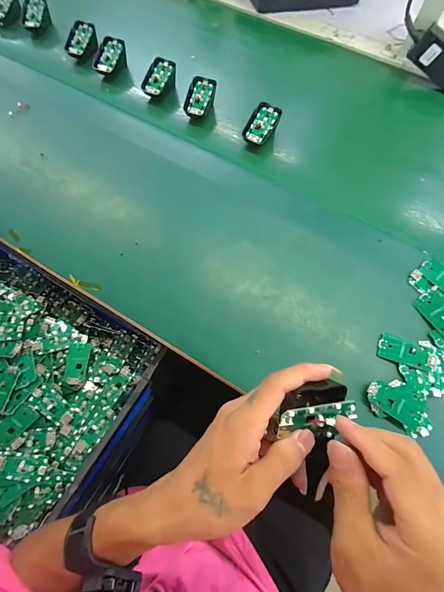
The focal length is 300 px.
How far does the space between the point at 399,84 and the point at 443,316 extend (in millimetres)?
518

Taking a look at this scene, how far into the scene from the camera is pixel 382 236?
1.458 feet

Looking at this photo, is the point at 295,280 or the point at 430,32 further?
the point at 430,32

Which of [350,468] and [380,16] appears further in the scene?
[380,16]

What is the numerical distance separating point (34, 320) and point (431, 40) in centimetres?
82.4

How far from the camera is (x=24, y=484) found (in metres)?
0.388

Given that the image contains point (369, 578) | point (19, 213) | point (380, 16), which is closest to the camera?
point (369, 578)

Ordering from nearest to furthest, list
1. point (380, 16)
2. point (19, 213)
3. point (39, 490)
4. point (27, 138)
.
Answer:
1. point (39, 490)
2. point (19, 213)
3. point (27, 138)
4. point (380, 16)

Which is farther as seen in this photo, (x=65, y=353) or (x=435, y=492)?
(x=65, y=353)

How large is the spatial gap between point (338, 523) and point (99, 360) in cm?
39.2

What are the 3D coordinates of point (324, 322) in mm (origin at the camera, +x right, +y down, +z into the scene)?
(134, 35, 395)

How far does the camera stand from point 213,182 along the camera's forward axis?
489mm

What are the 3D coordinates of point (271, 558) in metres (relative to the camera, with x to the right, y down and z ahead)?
(0.073, 0.388, 0.447)

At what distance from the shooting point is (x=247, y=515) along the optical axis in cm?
19.6

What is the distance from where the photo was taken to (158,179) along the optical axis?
0.470 meters

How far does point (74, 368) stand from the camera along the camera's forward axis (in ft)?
1.489

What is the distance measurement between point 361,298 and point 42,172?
520mm

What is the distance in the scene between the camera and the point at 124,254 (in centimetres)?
44.0

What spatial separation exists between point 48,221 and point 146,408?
328 millimetres

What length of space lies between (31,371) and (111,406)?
124mm

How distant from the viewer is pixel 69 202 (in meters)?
0.462

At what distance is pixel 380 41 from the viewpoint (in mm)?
622

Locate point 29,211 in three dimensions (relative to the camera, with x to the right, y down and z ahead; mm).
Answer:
(-292, -127, 458)
